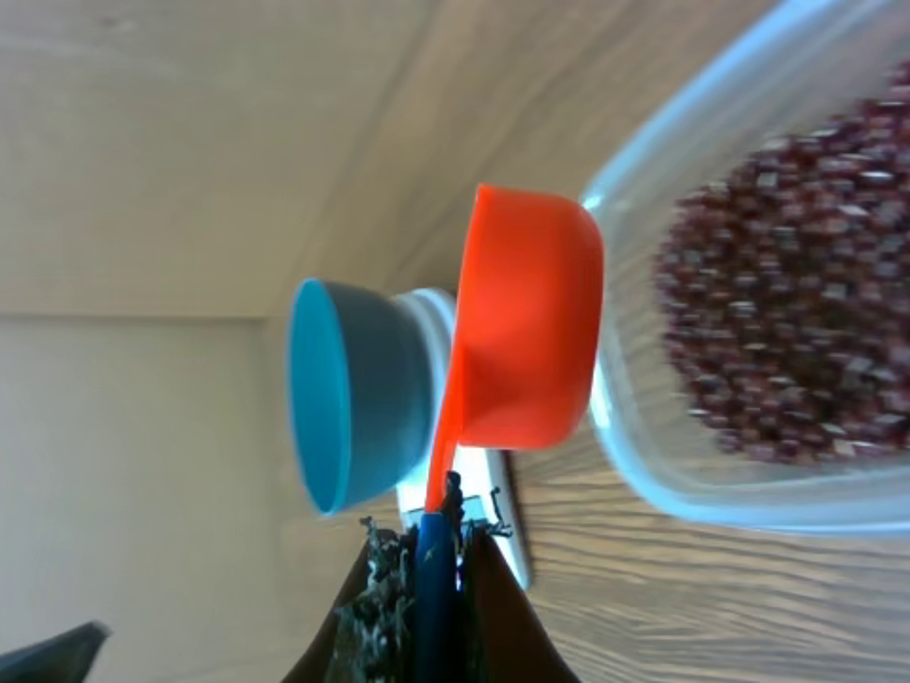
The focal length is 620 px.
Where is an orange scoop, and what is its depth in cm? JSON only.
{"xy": [518, 387], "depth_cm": 12.5}
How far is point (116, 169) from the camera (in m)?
0.65
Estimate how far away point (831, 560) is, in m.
0.21
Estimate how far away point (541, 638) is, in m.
0.06
